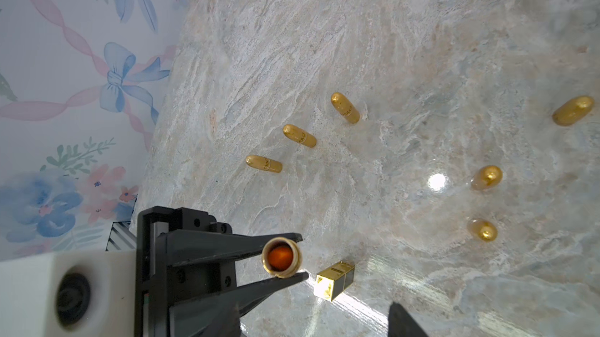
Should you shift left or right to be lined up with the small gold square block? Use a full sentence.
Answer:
To bring the tool in line with the small gold square block, nudge it right.
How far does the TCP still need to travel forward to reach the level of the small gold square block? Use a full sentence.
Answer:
The forward offset of the small gold square block from the gripper's fingertips along the approach axis is 0.138m.
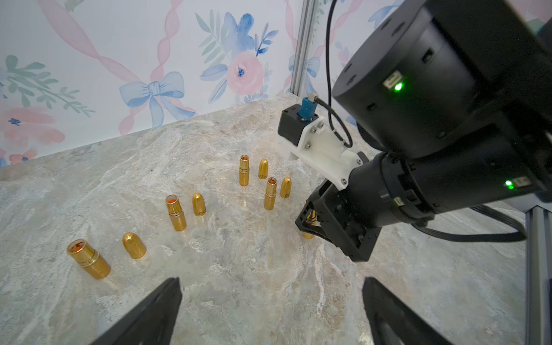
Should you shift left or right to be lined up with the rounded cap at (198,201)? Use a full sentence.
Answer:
To bring the tool in line with the rounded cap at (198,201), nudge it left.
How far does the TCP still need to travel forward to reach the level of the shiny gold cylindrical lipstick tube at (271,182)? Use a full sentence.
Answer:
The forward offset of the shiny gold cylindrical lipstick tube at (271,182) from the gripper's fingertips along the approach axis is 0.217m.
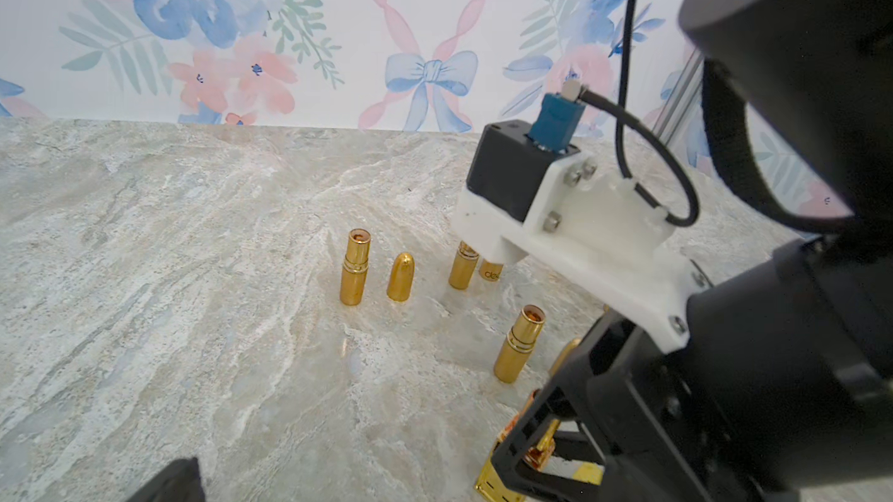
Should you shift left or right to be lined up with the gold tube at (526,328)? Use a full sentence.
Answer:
To bring the tool in line with the gold tube at (526,328), nudge it right.
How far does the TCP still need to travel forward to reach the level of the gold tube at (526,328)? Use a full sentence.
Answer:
The forward offset of the gold tube at (526,328) from the gripper's fingertips along the approach axis is 0.163m.
